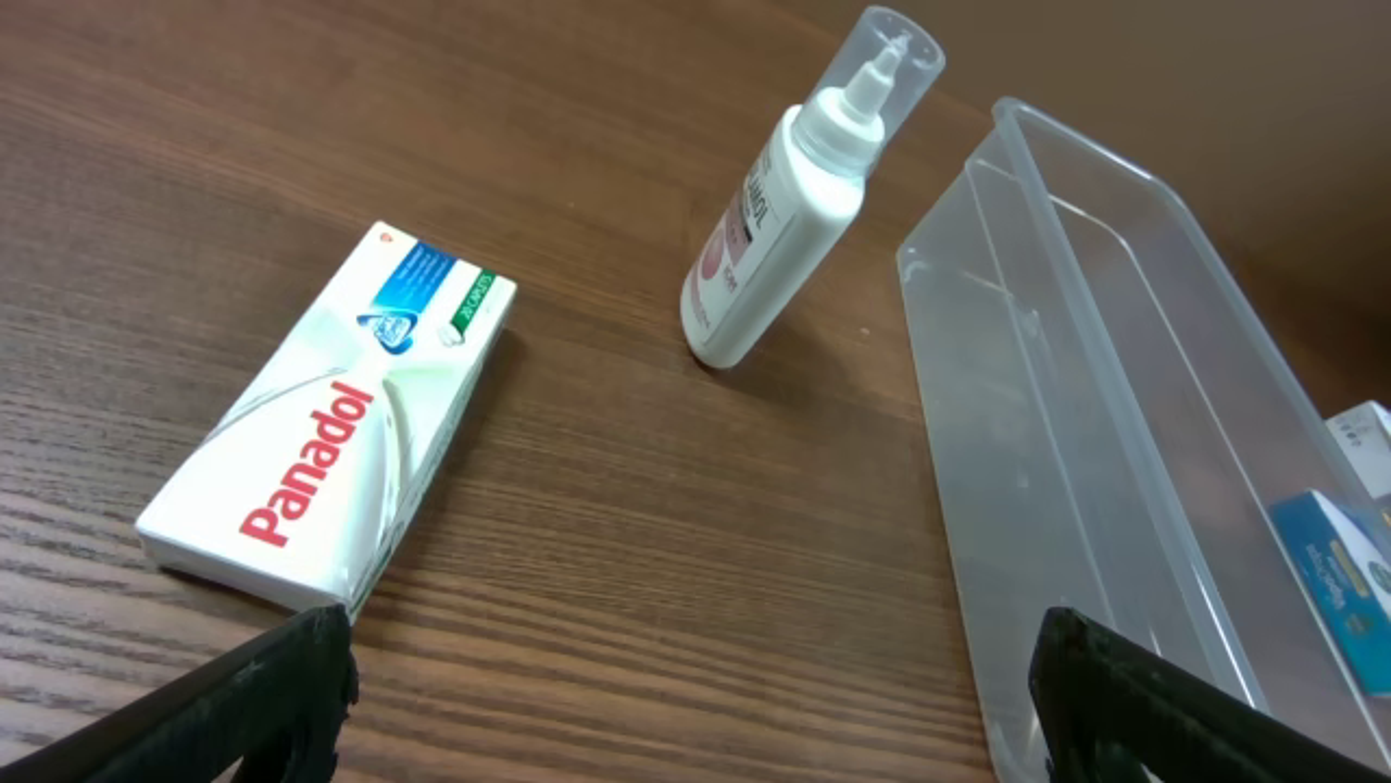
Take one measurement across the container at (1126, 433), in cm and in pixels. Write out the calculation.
Physical size ≈ 16.0 cm
Opposite edges: (937, 483), (1313, 412)
Apparent size = √((1313 − 937)² + (483 − 412)²) = 383 px
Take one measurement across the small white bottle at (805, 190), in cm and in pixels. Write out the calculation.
Physical size ≈ 3.9 cm
Opposite edges: (758, 161), (852, 219)
Apparent size = √((852 − 758)² + (219 − 161)²) = 110 px
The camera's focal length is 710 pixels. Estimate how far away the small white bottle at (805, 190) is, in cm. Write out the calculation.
Distance from the camera = focal length × physical size ÷ apparent size = 710 × 3.9 ÷ 110 = 25.2 cm
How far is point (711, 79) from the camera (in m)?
0.44
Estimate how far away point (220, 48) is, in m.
0.28
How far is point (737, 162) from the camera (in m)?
0.40
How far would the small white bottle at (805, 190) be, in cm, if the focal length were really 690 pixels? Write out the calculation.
Distance from the camera = focal length × physical size ÷ apparent size = 690 × 3.9 ÷ 110 = 24.5 cm
